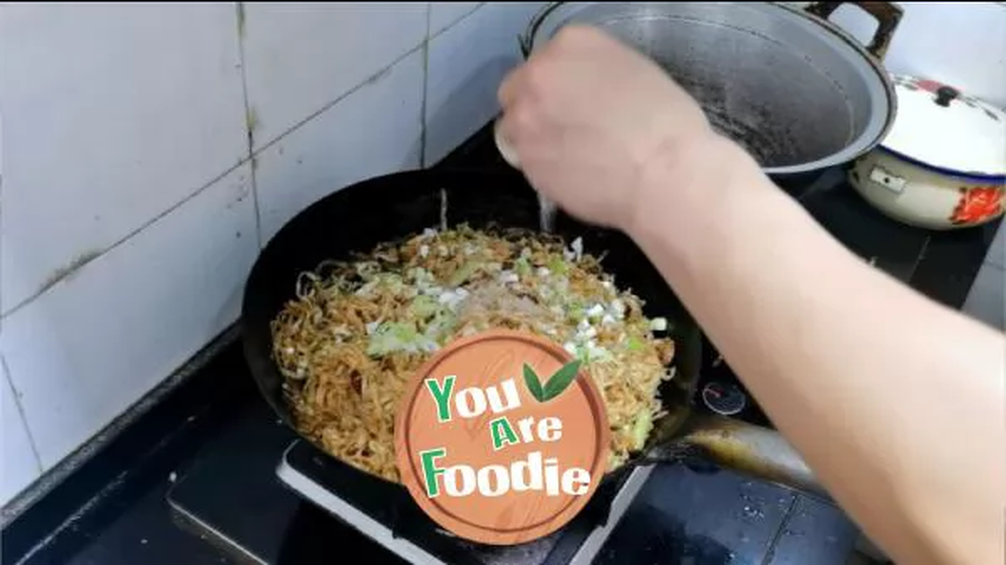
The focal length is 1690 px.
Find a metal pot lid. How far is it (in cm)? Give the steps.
Pixel: (948, 129)
Endpoints: (897, 104), (1005, 160)
Size in pixels = sqrt((1005 - 897)^2 + (160 - 104)^2) = 122 px
Real size: about 10.9 cm
Distance from the camera = focal length * real size / size in pixels = 1690 * 10.9 / 122 = 151.0 cm
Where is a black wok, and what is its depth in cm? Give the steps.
Pixel: (498, 207)
Endpoints: (292, 222), (815, 483)
Size in pixels = sqrt((815 - 292)^2 + (483 - 222)^2) = 585 px
Real size: about 47.0 cm
Distance from the camera = focal length * real size / size in pixels = 1690 * 47.0 / 585 = 135.8 cm
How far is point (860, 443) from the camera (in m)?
0.98
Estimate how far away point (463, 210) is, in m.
1.42
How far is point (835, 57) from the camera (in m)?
1.45
